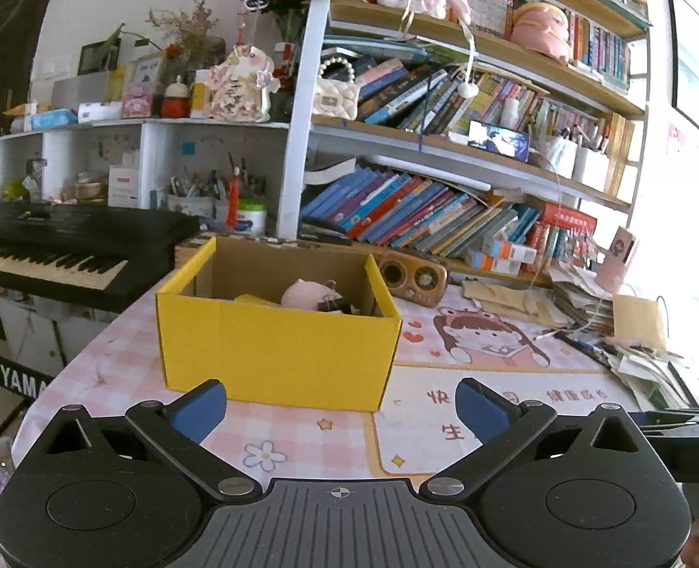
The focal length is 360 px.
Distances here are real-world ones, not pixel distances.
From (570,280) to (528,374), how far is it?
383 mm

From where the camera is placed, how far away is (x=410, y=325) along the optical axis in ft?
1.967

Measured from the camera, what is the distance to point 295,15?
757mm

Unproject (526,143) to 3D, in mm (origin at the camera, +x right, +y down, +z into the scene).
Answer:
(424, -340, 737)

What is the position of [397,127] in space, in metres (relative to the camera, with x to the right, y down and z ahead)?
(0.119, -0.386, 0.819)

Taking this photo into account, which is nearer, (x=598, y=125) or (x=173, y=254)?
(x=173, y=254)

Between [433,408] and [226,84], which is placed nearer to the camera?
[433,408]

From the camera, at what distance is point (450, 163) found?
91.0cm

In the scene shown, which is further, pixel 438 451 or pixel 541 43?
pixel 541 43

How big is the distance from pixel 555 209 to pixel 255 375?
3.069 feet

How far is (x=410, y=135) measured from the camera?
0.744 meters

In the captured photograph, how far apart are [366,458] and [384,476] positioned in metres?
0.026

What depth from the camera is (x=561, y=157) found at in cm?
72.8

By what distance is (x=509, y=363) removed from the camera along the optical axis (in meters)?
0.526

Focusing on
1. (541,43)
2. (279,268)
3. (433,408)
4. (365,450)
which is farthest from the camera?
(541,43)

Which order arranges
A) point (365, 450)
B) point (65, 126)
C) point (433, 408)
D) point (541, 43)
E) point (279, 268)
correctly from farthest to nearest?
point (65, 126) > point (541, 43) > point (279, 268) > point (433, 408) > point (365, 450)

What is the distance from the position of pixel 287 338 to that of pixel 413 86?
677 mm

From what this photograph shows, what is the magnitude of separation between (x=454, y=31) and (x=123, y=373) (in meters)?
0.903

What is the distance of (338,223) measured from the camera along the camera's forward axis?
2.865 feet

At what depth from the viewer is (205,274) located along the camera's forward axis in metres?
0.468

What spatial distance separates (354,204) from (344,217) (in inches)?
1.62

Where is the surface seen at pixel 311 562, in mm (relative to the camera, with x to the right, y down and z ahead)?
(-5, 41, 40)

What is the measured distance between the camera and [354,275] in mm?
533
